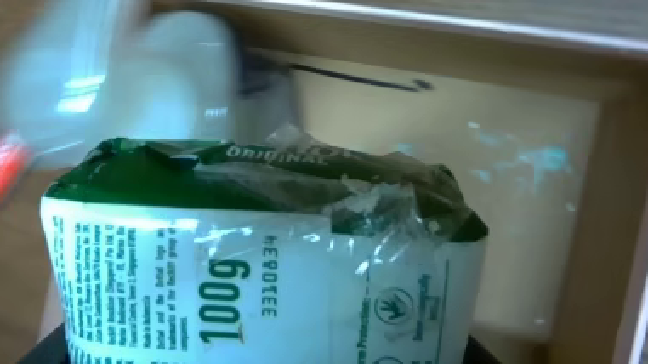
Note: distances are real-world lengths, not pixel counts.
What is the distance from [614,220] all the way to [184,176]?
0.17 m

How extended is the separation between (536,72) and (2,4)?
0.33m

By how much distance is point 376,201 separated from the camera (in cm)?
7.1

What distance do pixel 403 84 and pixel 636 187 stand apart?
12.1 cm

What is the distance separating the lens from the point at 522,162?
0.27m

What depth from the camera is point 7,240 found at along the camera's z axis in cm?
33.3

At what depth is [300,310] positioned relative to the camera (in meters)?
0.07

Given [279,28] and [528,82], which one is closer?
[279,28]

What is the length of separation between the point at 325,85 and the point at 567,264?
0.453 ft

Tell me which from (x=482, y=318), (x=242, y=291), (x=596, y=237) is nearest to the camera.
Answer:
(x=242, y=291)

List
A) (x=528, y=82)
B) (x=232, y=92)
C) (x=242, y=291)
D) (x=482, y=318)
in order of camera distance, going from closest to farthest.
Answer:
(x=242, y=291), (x=232, y=92), (x=528, y=82), (x=482, y=318)

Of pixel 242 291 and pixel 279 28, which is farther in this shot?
pixel 279 28

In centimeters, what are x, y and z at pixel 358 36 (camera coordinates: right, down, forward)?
(1.3, -5.7, 21.3)

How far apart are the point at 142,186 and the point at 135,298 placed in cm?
1.4

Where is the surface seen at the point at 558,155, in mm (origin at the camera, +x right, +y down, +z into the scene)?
(105, -13, 262)

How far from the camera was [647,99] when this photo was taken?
0.19m

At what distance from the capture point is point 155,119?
163mm

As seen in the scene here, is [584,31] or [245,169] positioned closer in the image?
[245,169]

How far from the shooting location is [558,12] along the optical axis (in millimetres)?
262

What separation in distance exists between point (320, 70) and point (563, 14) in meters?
0.12

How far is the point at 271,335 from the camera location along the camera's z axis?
0.07 metres

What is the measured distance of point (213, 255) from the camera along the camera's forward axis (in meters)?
0.07

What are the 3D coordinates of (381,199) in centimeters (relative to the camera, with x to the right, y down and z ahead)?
(0.7, 0.2, 7.1)
